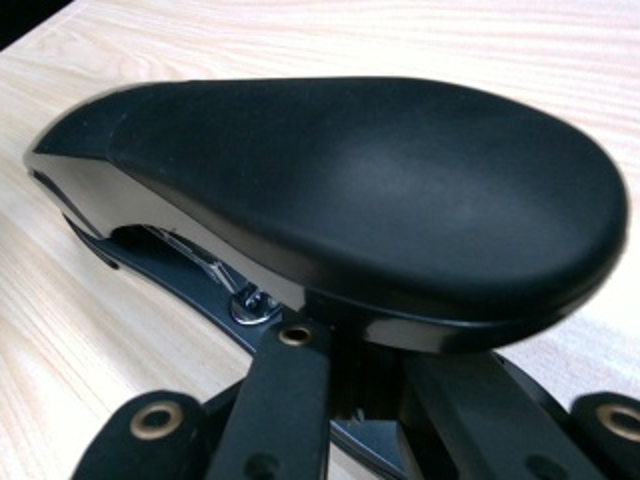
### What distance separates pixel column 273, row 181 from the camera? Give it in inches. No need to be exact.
3 inches.

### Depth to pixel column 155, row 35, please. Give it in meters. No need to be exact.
0.35 meters.

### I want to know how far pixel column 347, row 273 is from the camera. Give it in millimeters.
61 millimeters.

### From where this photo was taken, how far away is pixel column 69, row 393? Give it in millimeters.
176 millimeters.

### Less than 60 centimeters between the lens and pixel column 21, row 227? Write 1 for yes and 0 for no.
1

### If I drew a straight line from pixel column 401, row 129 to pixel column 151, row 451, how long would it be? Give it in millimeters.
57 millimeters.

